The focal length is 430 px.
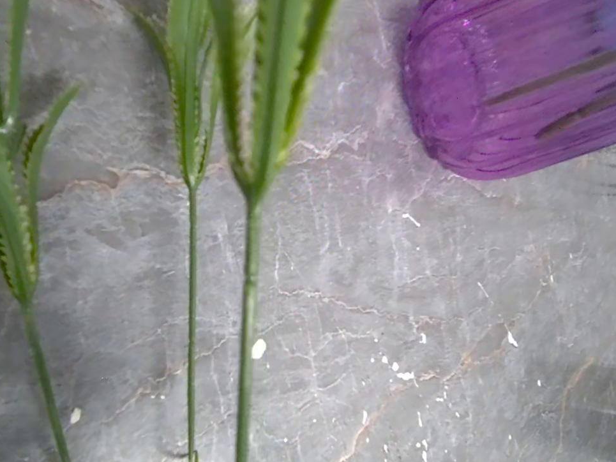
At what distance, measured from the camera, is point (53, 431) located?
0.334 feet

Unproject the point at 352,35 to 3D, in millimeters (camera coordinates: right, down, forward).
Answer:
(18, -83, 208)

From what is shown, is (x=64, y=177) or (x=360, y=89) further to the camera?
(x=360, y=89)

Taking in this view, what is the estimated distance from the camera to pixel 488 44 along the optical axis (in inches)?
8.01

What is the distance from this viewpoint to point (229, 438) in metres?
0.142

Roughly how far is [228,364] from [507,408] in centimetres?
22.9

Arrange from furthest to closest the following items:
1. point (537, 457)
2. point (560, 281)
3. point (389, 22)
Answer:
1. point (560, 281)
2. point (537, 457)
3. point (389, 22)

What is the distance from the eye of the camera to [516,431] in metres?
0.307

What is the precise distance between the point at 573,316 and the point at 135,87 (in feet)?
1.313

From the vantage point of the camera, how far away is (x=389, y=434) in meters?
0.206

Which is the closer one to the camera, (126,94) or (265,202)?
(126,94)

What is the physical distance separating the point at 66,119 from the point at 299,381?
120mm

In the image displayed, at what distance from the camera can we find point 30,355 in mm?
100

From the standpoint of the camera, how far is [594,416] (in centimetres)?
42.5

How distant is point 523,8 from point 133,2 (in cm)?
15.3

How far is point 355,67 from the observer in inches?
8.21

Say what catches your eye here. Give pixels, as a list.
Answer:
- flat-lying carnation stem (246, 341)

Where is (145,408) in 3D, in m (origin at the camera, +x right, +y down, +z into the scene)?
(-0.050, 0.051, 0.121)
